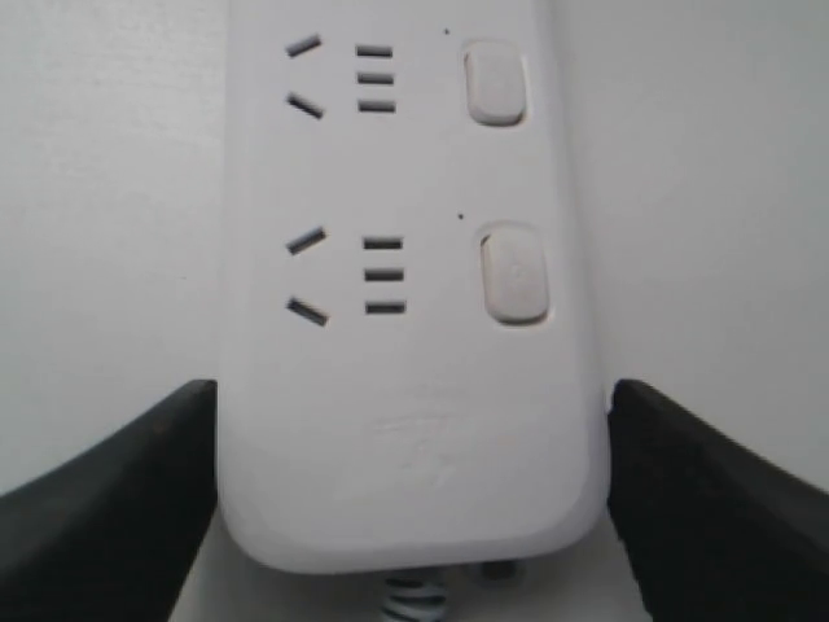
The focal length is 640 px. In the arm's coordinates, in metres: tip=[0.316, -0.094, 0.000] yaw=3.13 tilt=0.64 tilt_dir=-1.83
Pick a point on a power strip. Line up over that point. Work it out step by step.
Power strip: at (403, 325)
Where the gripper would land: (420, 452)
Error right in the picture ≈ -0.005 m
Error up in the picture ≈ 0.023 m
Picture right, in the arm's axes = (cos(yaw), sin(yaw)) = (cos(3.13), sin(3.13)) = (-1.000, 0.012)
Picture up, in the arm's axes = (-sin(yaw), cos(yaw)) = (-0.012, -1.000)
Move = error right * picture right + error up * picture up = -0.005 * (-1.000, 0.012) + 0.023 * (-0.012, -1.000) = (0.005, -0.023) m
New position = tip + move = (0.316, -0.094) + (0.005, -0.023) = (0.321, -0.117) m
Distance to move = sqrt(0.005^2 + (-0.023)^2) = 0.024 m
Lined up before moving (within 0.02 m)? 0.024 >= 0.02, so no
